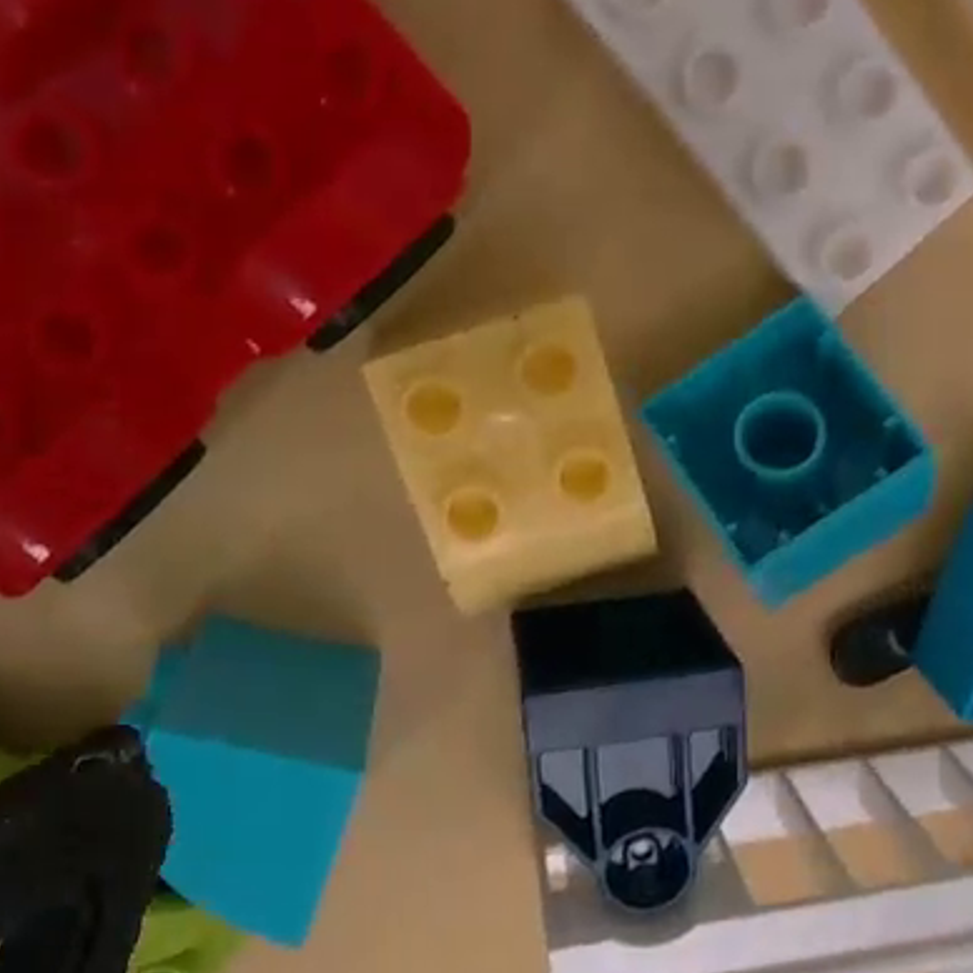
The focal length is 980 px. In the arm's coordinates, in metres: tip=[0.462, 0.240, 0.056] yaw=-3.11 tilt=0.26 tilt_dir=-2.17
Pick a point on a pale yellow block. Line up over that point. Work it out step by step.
Pale yellow block: at (497, 412)
Spot straight below the gripper: (569, 573)
Gap right in the picture ≈ -0.010 m
Gap up in the picture ≈ 0.026 m
Picture right, in the arm's axes = (cos(yaw), sin(yaw)) = (cos(-3.11), sin(-3.11)) = (-1.000, -0.032)
Picture up, in the arm's axes = (-sin(yaw), cos(yaw)) = (0.032, -1.000)
Move = gap right × picture right + gap up × picture up = -0.010 × (-1.000, -0.032) + 0.026 × (0.032, -1.000) = (0.011, -0.026) m
New position = tip + move = (0.462, 0.240) + (0.011, -0.026) = (0.473, 0.214) m
Length of the move = √(0.011² + (-0.026)²) = 0.028 m
Already lined up (within 0.02 m)? 0.028 ≥ 0.02, so no
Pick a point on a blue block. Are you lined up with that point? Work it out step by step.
Blue block: at (793, 450)
Spot straight below the gripper: (569, 573)
Gap right in the picture ≈ 0.035 m
Gap up in the picture ≈ 0.018 m
Picture right, in the arm's axes = (cos(yaw), sin(yaw)) = (cos(-3.11), sin(-3.11)) = (-1.000, -0.032)
Picture up, in the arm's axes = (-sin(yaw), cos(yaw)) = (0.032, -1.000)
Move = gap right × picture right + gap up × picture up = 0.035 × (-1.000, -0.032) + 0.018 × (0.032, -1.000) = (-0.034, -0.019) m
New position = tip + move = (0.462, 0.240) + (-0.034, -0.019) = (0.428, 0.221) m
Length of the move = √((-0.034)² + (-0.019)²) = 0.039 m
Lined up (within 0.02 m)? 0.039 ≥ 0.02, so no
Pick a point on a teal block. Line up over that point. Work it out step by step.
Teal block: at (254, 718)
Spot straight below the gripper: (569, 573)
Gap right in the picture ≈ -0.047 m
Gap up in the picture ≈ -0.018 m
Picture right, in the arm's axes = (cos(yaw), sin(yaw)) = (cos(-3.11), sin(-3.11)) = (-1.000, -0.032)
Picture up, in the arm's axes = (-sin(yaw), cos(yaw)) = (0.032, -1.000)
Move = gap right × picture right + gap up × picture up = -0.047 × (-1.000, -0.032) + (-0.018) × (0.032, -1.000) = (0.046, 0.020) m
New position = tip + move = (0.462, 0.240) + (0.046, 0.020) = (0.508, 0.260) m
Length of the move = √(0.046² + 0.020²) = 0.050 m
Already lined up (within 0.02 m)? 0.050 ≥ 0.02, so no
